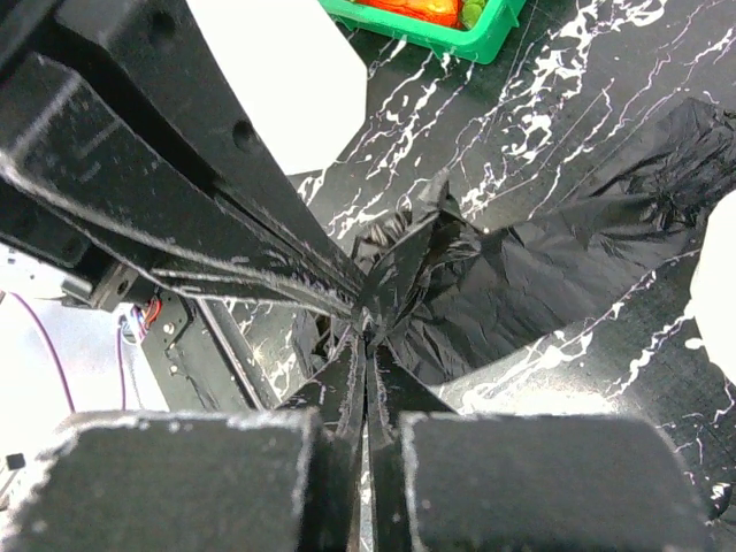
**Figure out whether the point at (273, 56) or the point at (223, 30) is nearer the camera.
[A] the point at (223, 30)
[B] the point at (273, 56)**
[A] the point at (223, 30)

**Of the two, the point at (91, 181) and the point at (688, 331), which one is farther back?
[A] the point at (688, 331)
[B] the point at (91, 181)**
[A] the point at (688, 331)

**Range to the point at (681, 444)?
[A] 616 mm
[B] 313 mm
[C] 160 mm**
[B] 313 mm

